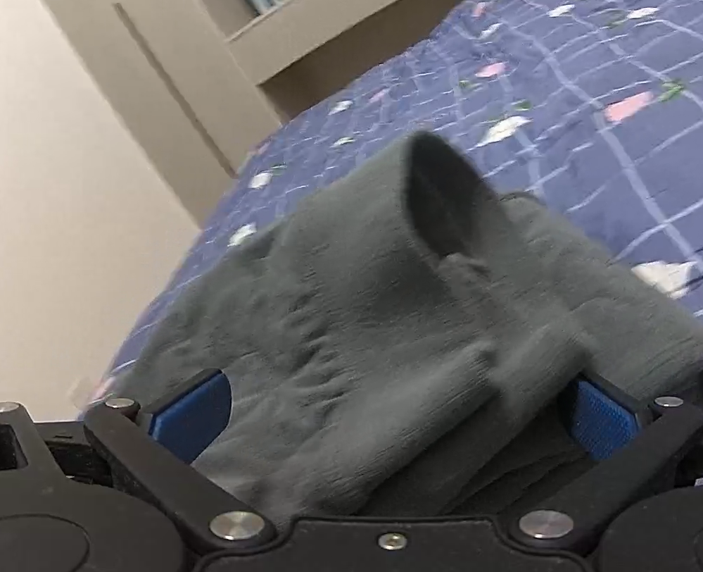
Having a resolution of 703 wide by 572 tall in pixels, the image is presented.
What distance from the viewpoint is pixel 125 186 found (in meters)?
1.798

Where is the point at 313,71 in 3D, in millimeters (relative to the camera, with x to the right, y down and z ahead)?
(-155, -809, 1883)

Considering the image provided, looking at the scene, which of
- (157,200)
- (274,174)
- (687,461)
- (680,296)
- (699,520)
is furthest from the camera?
(157,200)

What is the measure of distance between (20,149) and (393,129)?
4.343 feet

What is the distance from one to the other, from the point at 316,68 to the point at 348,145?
4.171ft

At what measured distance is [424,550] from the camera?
5.4 cm

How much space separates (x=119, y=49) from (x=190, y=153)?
50.8cm

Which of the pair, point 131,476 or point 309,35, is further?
point 309,35

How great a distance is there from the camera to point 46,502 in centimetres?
5.7

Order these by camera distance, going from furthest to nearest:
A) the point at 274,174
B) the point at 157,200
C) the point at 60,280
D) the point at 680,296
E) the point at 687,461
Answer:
the point at 157,200 > the point at 60,280 > the point at 274,174 > the point at 680,296 > the point at 687,461

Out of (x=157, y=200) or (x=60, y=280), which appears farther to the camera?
(x=157, y=200)

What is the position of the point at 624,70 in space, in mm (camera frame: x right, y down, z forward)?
(243, -191, 397)

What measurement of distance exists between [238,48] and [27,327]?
45.94 inches

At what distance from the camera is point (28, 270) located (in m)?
1.299

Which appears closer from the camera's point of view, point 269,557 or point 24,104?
point 269,557

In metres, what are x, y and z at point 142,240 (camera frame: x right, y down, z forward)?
(-0.753, -0.152, 1.782)

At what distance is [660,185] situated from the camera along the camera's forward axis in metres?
0.253

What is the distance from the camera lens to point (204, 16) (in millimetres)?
1636

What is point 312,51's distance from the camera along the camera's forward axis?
1.686 metres

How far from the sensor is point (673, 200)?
23.7cm

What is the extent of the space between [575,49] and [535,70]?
5.6cm

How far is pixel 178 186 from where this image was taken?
202.3 centimetres

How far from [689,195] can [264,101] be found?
1753 millimetres
